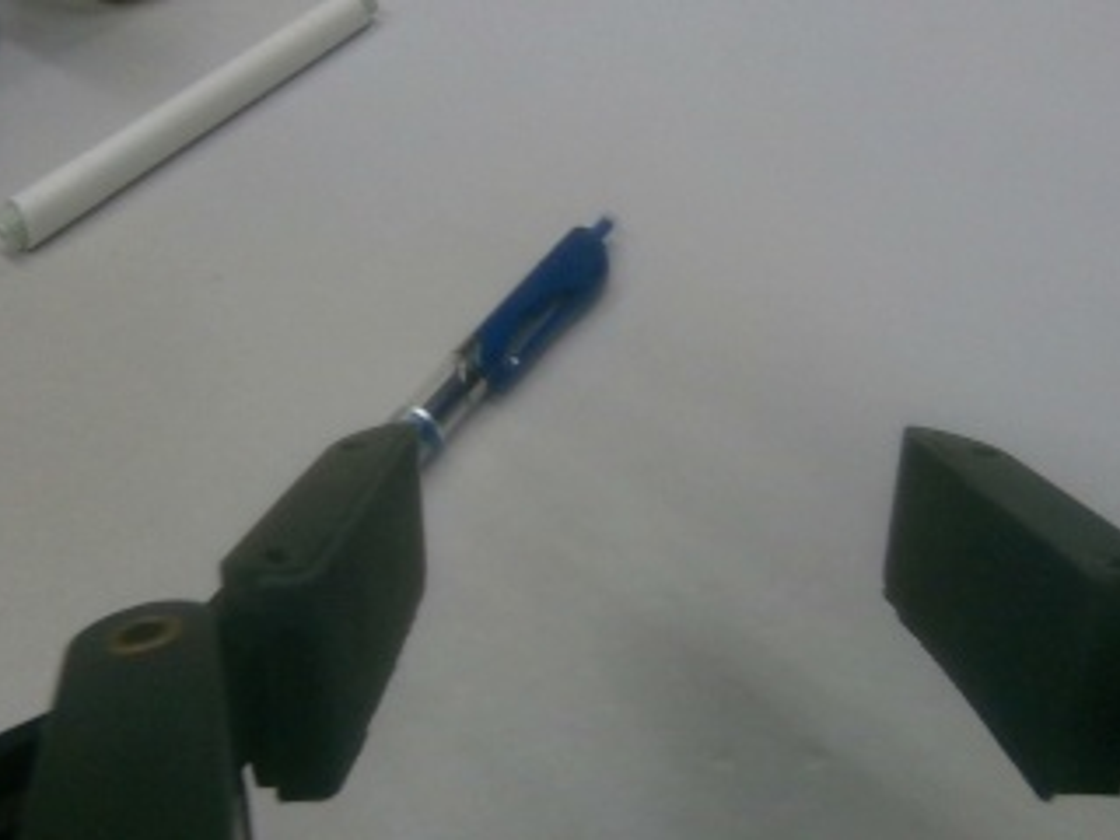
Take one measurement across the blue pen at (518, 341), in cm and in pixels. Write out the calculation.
Physical span ≈ 1.3 cm
Edge pixels: (492, 316), (535, 357)
Span in the image = sqrt((535 - 492)^2 + (357 - 316)^2) = 59 px
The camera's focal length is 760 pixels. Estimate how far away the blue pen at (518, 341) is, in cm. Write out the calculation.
Depth = focal length * physical span / span in the image = 760 * 1.3 / 59 = 16.7 cm
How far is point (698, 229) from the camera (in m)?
0.202
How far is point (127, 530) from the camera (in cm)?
15.6
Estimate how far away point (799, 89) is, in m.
0.238
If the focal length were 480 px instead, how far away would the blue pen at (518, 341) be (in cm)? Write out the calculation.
Depth = focal length * physical span / span in the image = 480 * 1.3 / 59 = 10.6 cm
